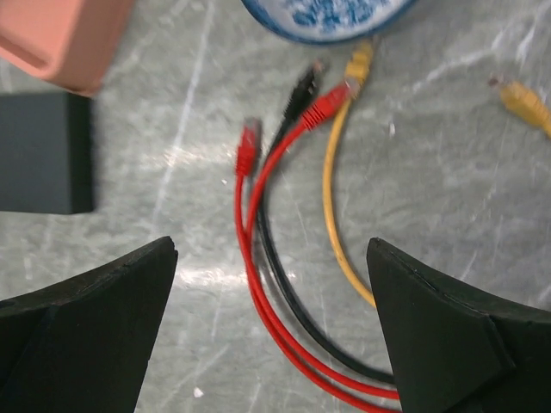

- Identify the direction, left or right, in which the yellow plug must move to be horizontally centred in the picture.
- left
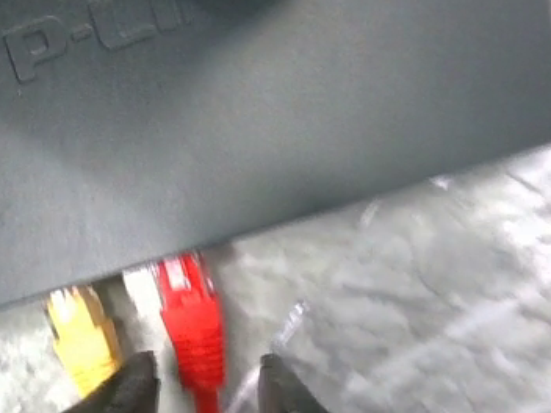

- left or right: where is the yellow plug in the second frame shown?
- left
